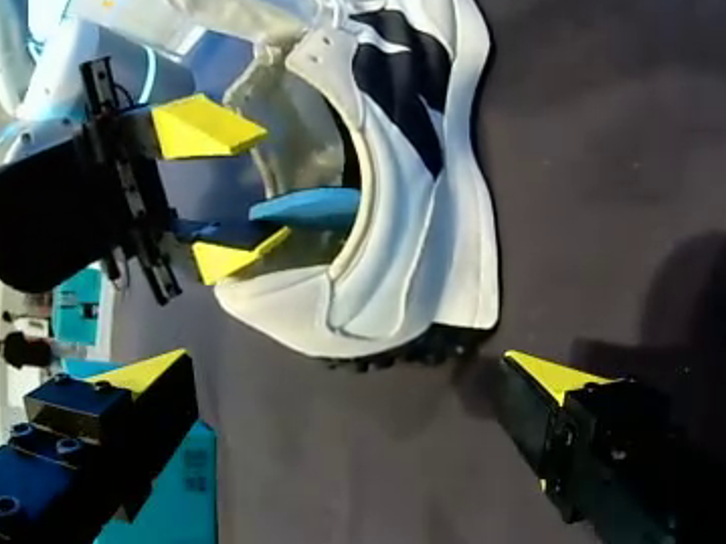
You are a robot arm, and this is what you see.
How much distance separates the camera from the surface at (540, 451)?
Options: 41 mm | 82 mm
82 mm
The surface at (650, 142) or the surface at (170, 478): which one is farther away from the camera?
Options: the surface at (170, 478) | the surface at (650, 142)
the surface at (170, 478)
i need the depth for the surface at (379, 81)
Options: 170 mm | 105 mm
170 mm
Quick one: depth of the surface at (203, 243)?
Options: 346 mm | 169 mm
169 mm
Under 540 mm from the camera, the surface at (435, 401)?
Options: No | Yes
Yes
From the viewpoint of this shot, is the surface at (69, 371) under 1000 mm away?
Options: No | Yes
Yes
